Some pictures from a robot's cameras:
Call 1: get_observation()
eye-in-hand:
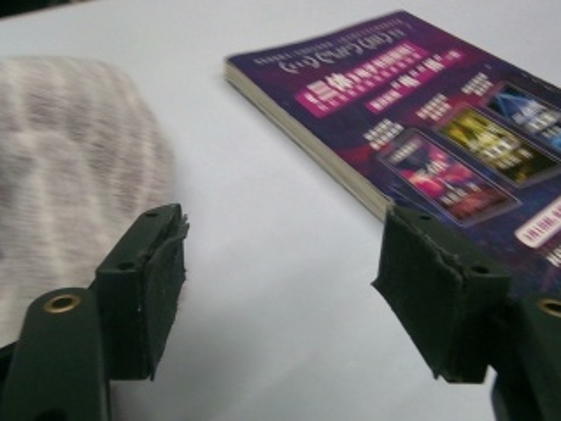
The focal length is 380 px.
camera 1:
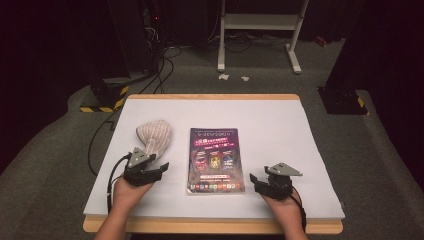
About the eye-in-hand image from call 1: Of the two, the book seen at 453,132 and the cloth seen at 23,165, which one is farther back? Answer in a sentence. In terms of distance to the camera, between the book seen at 453,132 and the cloth seen at 23,165 the larger belongs to the book.
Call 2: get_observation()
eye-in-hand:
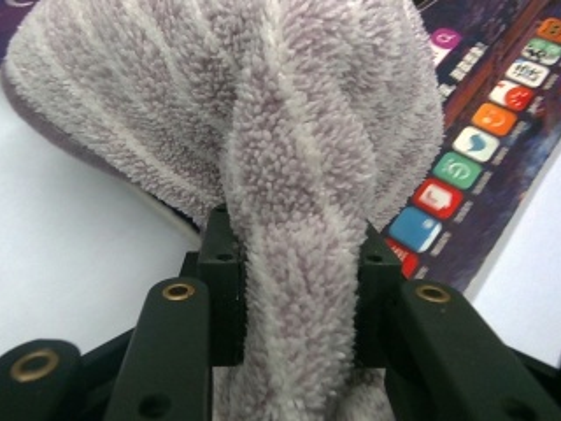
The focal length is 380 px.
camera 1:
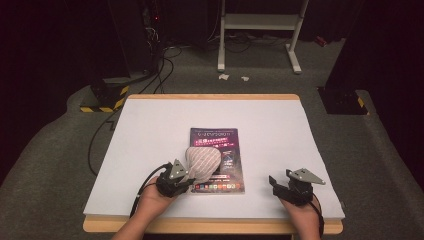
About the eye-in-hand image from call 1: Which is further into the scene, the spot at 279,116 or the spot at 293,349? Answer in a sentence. Comparing how far the spot at 279,116 and the spot at 293,349 are from the camera, the farther is the spot at 279,116.
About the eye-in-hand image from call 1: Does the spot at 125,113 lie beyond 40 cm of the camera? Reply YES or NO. NO
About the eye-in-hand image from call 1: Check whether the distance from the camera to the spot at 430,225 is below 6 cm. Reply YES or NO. NO
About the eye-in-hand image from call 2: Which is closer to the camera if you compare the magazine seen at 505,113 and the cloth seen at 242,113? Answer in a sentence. Of the magazine seen at 505,113 and the cloth seen at 242,113, the shallower in depth is the cloth.
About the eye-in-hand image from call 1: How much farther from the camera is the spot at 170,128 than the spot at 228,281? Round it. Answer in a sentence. The range offset of the spot at 170,128 beyond the spot at 228,281 is 6 cm.
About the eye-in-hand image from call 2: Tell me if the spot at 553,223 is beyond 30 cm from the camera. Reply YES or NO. NO
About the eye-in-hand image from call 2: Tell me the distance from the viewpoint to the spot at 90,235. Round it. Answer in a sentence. The distance from the camera to the spot at 90,235 is 13 cm.
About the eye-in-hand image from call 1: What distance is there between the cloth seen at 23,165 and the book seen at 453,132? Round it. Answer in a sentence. A string stretched from the cloth seen at 23,165 to the book seen at 453,132 would measure 23 cm.
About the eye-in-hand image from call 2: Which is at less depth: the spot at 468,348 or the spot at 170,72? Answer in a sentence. In the depth comparison of the spot at 468,348 and the spot at 170,72, the closer one is the spot at 468,348.
